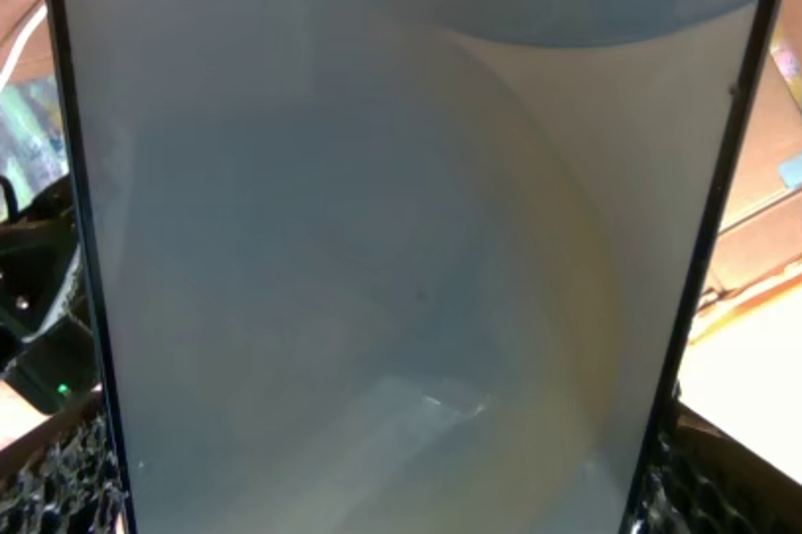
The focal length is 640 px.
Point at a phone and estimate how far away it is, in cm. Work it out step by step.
Pixel: (410, 42)
Edge pixels: (77, 197), (724, 197)
Size in the image = 724 - 77 = 647 px
Physical size: about 7.7 cm
Distance = focal length * physical size / size in the image = 640 * 7.7 / 647 = 7.6 cm
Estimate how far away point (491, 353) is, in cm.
8.3
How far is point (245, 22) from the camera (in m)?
0.070
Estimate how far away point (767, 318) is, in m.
1.022
